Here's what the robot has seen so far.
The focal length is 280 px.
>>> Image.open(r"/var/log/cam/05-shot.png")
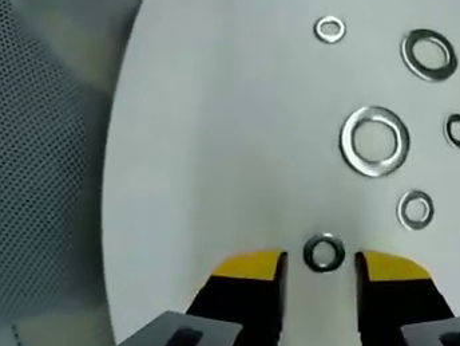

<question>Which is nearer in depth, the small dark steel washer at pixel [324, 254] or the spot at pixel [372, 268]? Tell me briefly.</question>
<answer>Closer: the spot at pixel [372, 268]</answer>
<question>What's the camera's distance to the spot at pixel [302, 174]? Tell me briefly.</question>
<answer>Maybe 130 mm.</answer>
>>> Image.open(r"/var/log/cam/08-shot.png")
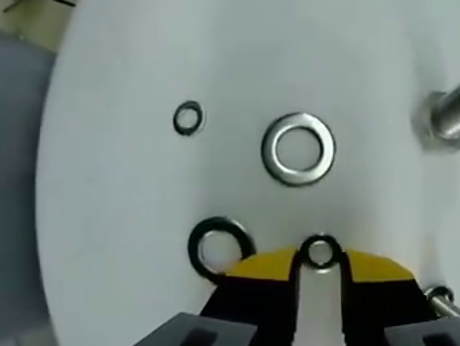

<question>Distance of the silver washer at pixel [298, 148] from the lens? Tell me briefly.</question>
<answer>Somewhere near 131 mm.</answer>
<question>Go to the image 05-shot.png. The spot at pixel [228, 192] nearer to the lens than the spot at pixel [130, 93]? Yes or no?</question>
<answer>yes</answer>
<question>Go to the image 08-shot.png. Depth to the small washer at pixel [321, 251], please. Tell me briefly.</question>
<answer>About 124 mm.</answer>
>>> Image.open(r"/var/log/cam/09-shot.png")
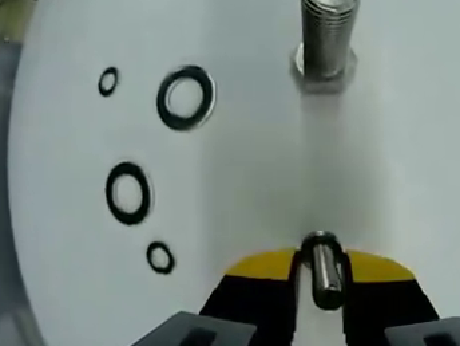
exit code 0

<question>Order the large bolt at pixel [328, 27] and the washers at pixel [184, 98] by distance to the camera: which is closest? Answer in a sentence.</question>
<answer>That would be the large bolt.</answer>
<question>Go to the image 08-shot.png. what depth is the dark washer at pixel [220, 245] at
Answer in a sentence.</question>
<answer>The dark washer at pixel [220, 245] sits about 137 mm away.</answer>
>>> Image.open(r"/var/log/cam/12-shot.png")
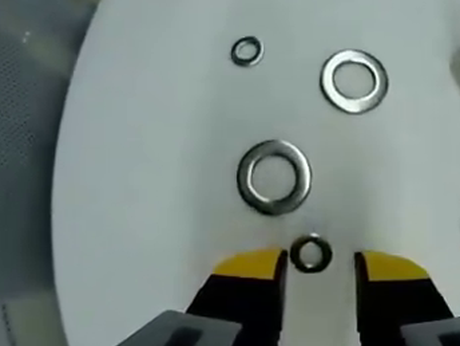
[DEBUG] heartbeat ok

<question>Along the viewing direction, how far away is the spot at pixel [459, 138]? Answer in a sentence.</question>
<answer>It's about 106 mm away.</answer>
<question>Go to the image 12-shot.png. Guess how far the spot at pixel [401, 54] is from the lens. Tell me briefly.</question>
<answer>Depth: 120 mm.</answer>
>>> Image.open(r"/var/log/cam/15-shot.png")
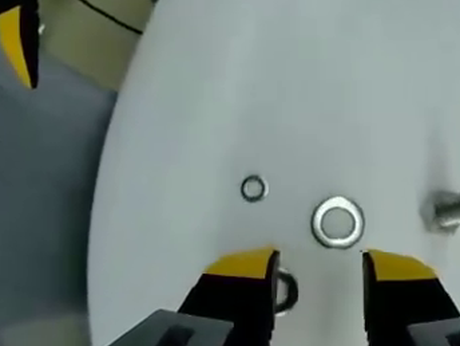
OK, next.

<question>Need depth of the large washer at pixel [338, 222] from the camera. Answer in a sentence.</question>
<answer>Its depth is about 173 mm.</answer>
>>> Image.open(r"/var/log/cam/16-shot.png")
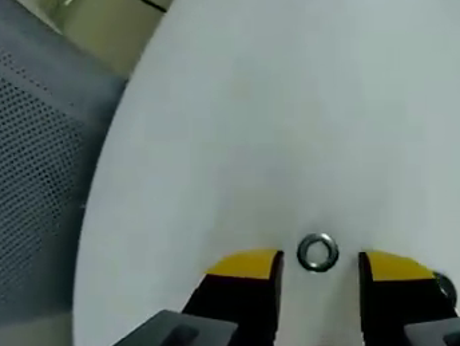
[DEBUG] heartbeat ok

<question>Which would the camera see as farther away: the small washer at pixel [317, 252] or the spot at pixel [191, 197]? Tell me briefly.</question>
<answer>The spot at pixel [191, 197].</answer>
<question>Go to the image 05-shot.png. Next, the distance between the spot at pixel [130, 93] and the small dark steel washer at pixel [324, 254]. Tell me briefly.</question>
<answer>Roughly 145 mm in a straight line.</answer>
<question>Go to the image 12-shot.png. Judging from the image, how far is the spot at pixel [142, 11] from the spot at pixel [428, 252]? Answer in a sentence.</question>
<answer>My estimate is 229 mm.</answer>
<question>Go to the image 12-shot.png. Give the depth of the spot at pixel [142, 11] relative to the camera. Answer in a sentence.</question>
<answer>I'd estimate 173 mm.</answer>
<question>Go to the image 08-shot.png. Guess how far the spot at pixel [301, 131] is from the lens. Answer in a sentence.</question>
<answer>The depth is 131 mm.</answer>
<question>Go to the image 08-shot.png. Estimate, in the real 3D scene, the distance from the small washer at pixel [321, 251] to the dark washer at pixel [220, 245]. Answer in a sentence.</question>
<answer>It comes to 48 mm.</answer>
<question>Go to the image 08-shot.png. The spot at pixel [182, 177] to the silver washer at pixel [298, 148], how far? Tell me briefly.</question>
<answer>Close to 61 mm.</answer>
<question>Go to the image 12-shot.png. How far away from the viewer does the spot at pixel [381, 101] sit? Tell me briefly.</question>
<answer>About 121 mm.</answer>
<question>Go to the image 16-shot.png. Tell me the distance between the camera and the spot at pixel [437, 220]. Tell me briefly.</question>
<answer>108 mm, roughly.</answer>
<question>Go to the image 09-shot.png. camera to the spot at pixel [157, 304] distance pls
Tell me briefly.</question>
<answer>Approximately 154 mm.</answer>
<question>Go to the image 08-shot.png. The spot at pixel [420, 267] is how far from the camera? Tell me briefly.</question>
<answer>Looks like 109 mm.</answer>
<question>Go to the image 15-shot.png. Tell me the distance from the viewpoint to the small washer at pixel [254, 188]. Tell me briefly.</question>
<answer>193 mm from the camera.</answer>
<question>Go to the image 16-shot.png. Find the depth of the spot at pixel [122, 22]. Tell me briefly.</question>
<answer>1233 mm.</answer>
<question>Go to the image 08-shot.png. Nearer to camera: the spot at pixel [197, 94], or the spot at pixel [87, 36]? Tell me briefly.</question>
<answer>Going with the spot at pixel [197, 94].</answer>
